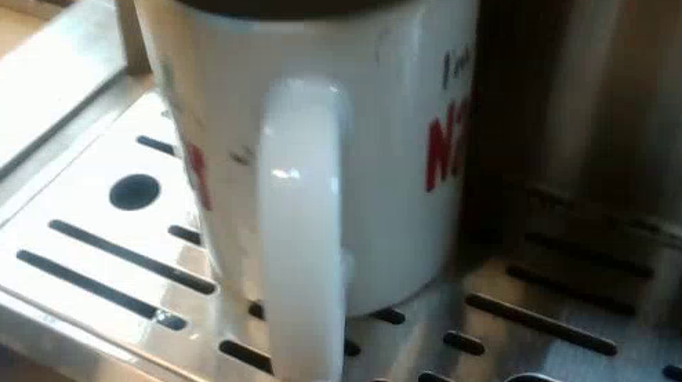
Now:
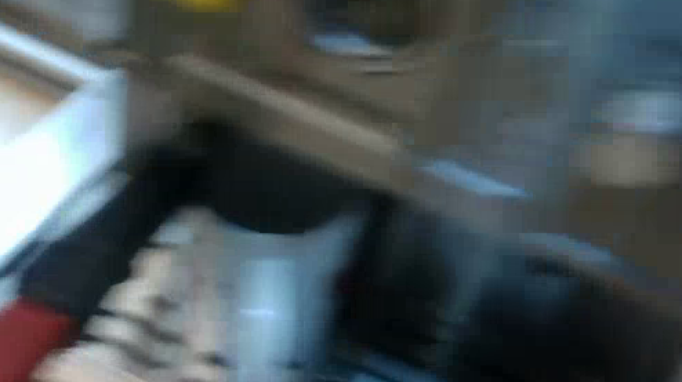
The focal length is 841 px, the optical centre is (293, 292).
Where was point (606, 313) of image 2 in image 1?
out of view
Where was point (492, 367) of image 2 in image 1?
out of view
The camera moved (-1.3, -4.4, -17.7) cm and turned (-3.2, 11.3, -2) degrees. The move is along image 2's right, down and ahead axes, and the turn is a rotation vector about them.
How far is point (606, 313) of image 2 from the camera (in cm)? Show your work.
Same point in image 1: out of view, so can't triangulate
Estimated depth ≈ 38.9 cm
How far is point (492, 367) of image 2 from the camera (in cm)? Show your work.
Same point in image 1: out of view, so can't triangulate
Estimated depth ≈ 41.9 cm
